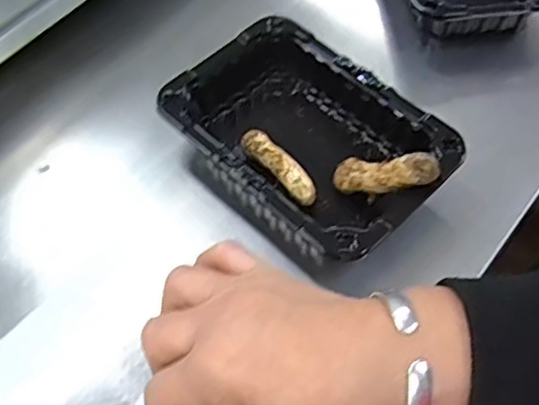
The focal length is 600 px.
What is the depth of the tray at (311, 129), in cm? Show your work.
Edge pixels: (224, 44), (404, 222)
Physical size ≈ 17.6 cm
Size in the image = sqrt((404 - 224)^2 + (222 - 44)^2) = 253 px
Depth = focal length * physical size / size in the image = 600 * 17.6 / 253 = 41.7 cm
